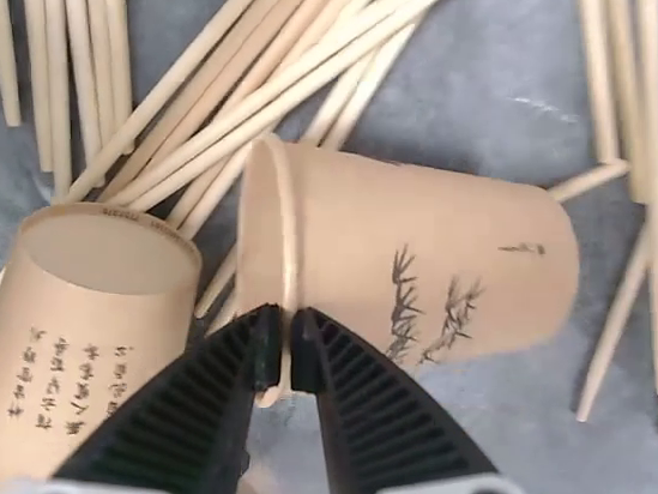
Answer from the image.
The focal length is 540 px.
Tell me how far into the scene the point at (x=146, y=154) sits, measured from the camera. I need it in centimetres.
18.9 centimetres
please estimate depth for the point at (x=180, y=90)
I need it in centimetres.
18.2 centimetres
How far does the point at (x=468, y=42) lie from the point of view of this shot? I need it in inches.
7.0 inches
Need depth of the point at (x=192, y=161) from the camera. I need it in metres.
0.186 metres
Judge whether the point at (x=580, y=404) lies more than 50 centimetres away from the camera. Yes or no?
No
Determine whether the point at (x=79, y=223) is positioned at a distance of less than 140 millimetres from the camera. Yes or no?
No
